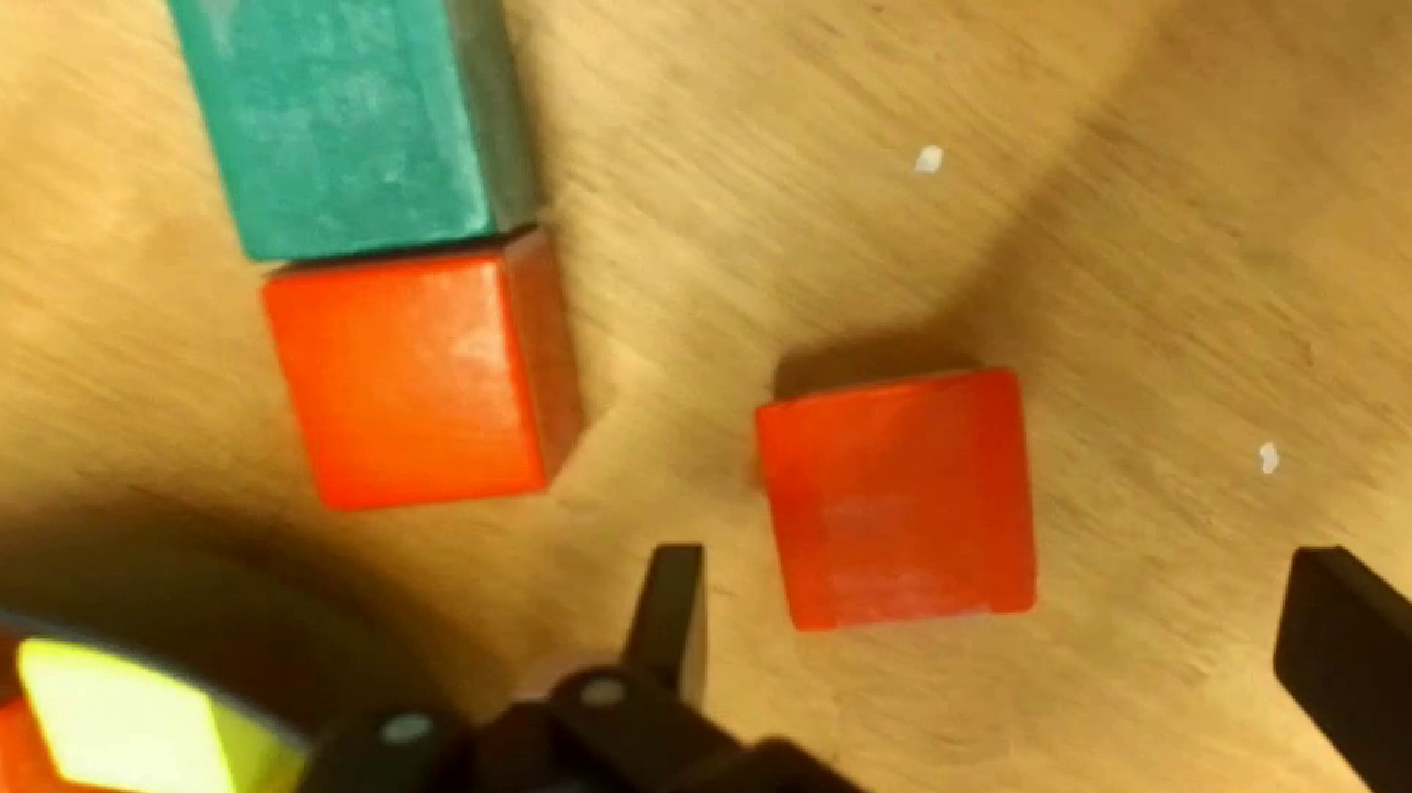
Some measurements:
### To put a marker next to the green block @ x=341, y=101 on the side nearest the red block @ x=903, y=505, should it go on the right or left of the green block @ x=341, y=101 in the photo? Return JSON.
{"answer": "right"}

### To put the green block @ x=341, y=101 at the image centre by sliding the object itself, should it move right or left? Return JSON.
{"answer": "right"}

